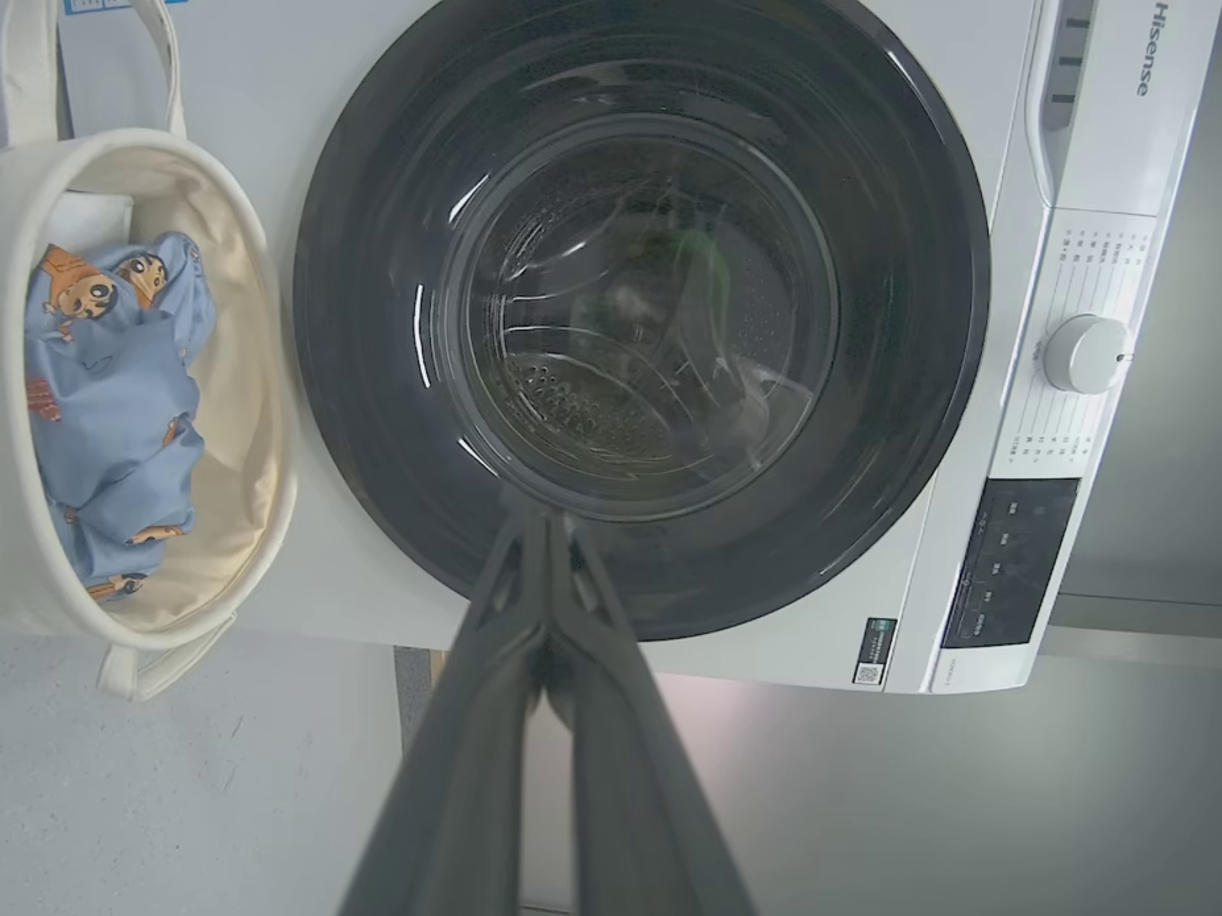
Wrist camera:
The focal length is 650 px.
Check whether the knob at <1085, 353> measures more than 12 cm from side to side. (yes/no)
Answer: no
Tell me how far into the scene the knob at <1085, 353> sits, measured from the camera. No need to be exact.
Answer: about 45 cm
